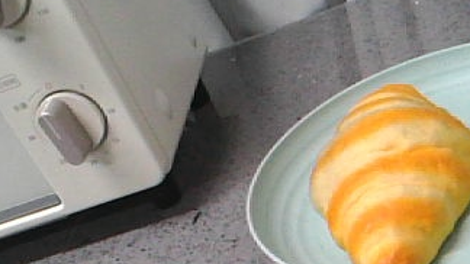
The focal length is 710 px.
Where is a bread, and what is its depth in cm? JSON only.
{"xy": [399, 166], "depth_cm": 30.0}
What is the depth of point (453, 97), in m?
0.40
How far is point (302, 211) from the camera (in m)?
0.36
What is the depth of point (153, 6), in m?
0.46
